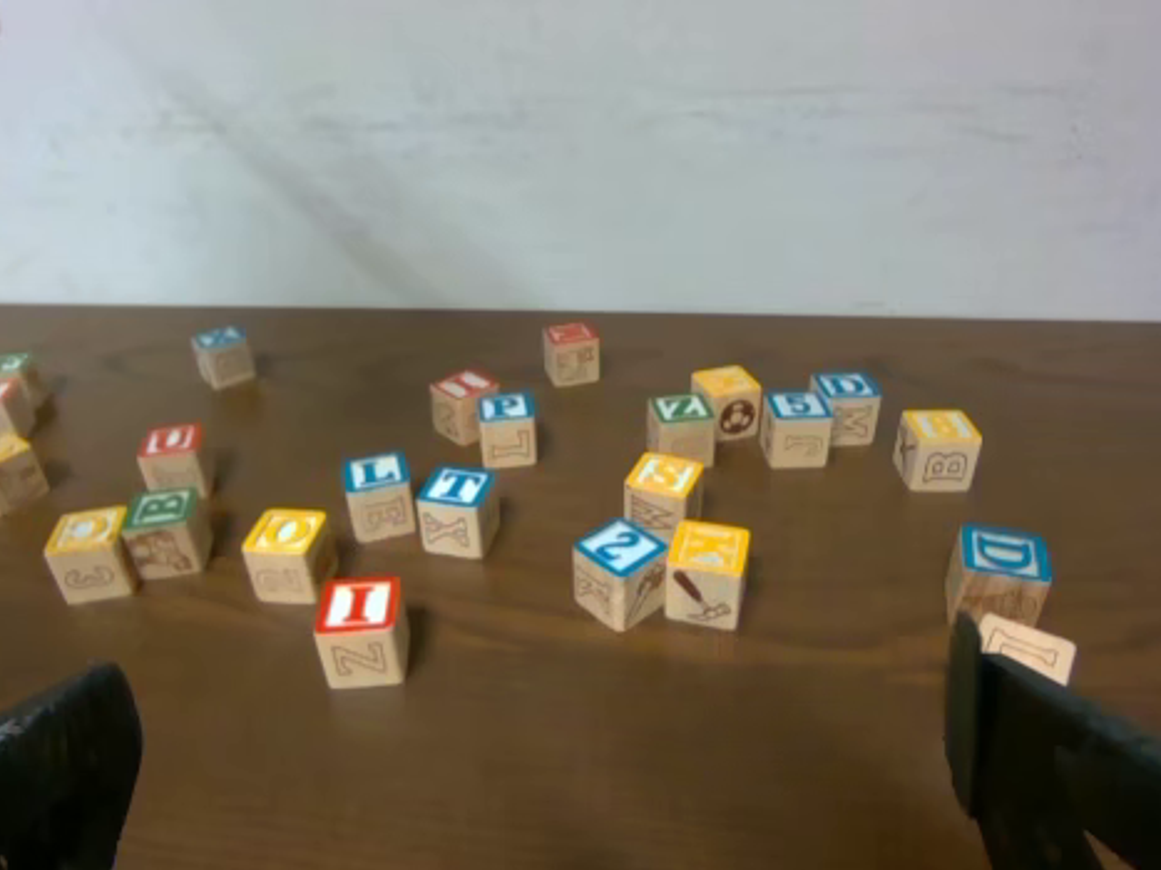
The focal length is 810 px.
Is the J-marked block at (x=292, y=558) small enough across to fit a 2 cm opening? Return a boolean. False
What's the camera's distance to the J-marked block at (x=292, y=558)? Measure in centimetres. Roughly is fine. 34 cm.
